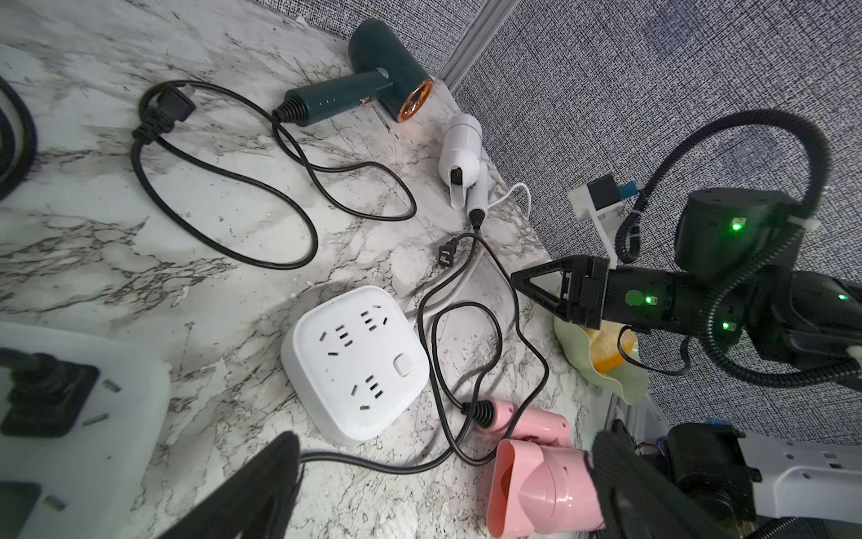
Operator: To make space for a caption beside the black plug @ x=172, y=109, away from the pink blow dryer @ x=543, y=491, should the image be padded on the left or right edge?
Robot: left
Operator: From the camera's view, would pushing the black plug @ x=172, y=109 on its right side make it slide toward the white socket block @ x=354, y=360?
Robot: no
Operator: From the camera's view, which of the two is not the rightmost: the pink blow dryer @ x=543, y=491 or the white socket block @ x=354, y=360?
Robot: the white socket block
